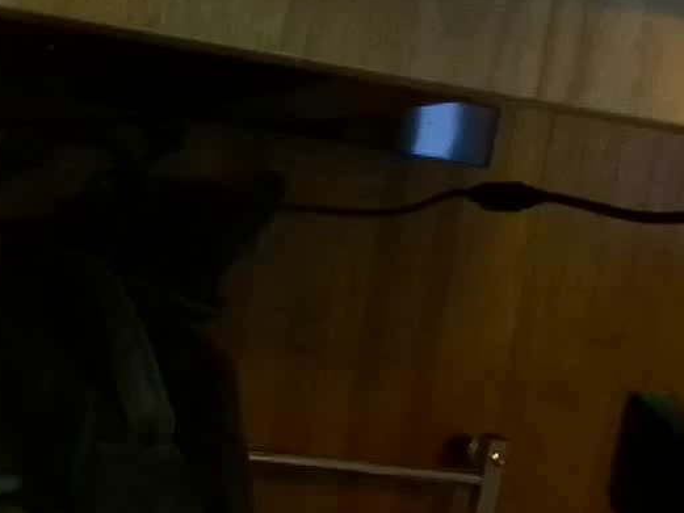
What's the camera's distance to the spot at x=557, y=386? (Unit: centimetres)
~110.8 centimetres
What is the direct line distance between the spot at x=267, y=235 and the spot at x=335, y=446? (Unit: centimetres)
~24.4 centimetres
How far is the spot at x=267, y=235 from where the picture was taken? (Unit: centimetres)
~98.8 centimetres
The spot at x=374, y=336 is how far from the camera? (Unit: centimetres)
~103.9 centimetres
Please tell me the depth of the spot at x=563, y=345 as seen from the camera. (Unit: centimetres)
~110.7 centimetres
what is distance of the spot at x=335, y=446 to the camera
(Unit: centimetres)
~104.2 centimetres
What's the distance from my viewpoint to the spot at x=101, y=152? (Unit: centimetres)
~92.2 centimetres
